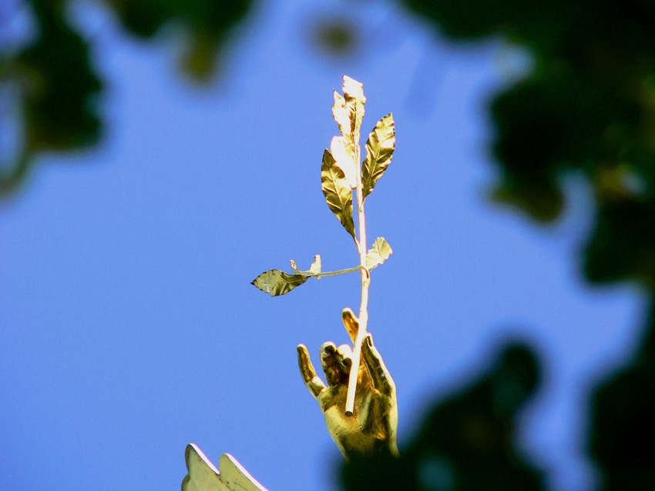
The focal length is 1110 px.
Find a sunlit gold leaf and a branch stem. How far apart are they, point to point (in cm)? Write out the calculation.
Sunlit gold leaf: pixel (337, 192), depth ≈ 165.6 cm
Branch stem: pixel (364, 287), depth ≈ 161.0 cm
Difference across the image ≈ 14.5 cm
Depth difference = 165.6 − 161.0 = 4.6 cm
Straight-line distance = √(difference across the image² + depth difference²) = √(14.5² + 4.6²) = 15.2 cm
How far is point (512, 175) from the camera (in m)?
0.819
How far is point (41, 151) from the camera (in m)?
0.805
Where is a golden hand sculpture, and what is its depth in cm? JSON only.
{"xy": [368, 395], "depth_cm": 150.3}
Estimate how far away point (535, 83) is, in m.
0.807
